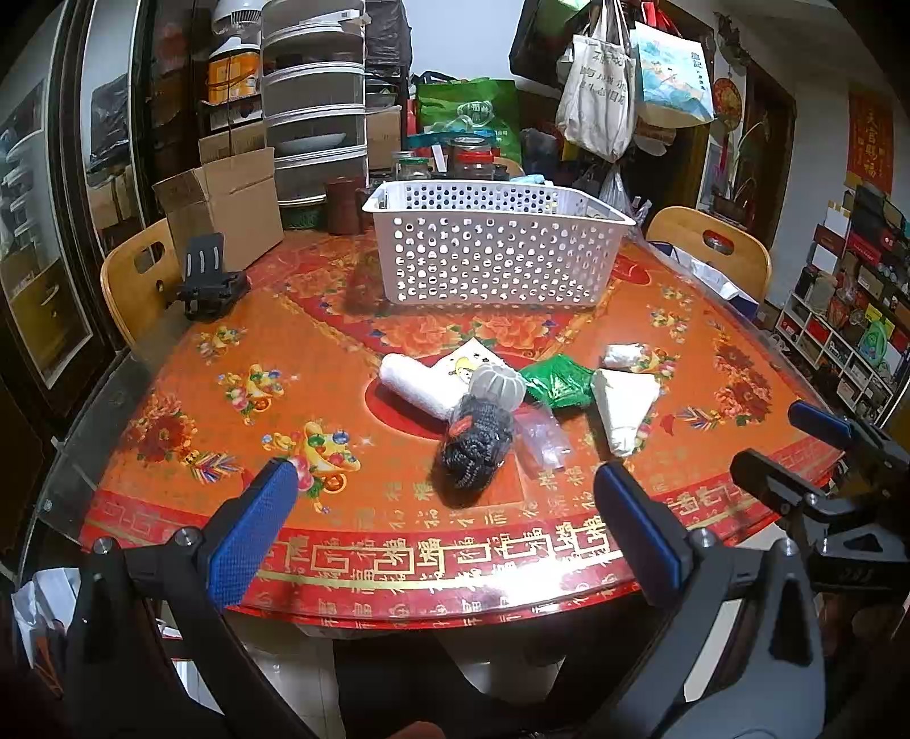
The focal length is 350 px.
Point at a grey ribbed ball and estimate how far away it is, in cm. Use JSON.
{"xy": [497, 387], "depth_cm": 25.1}
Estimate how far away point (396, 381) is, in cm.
27.3
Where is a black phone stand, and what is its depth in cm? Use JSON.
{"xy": [208, 281], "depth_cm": 37.9}
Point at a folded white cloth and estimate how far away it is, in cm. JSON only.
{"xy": [623, 403], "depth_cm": 24.5}
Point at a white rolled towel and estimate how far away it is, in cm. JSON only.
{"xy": [410, 383], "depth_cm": 26.8}
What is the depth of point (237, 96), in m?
0.791
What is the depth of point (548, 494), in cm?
22.1
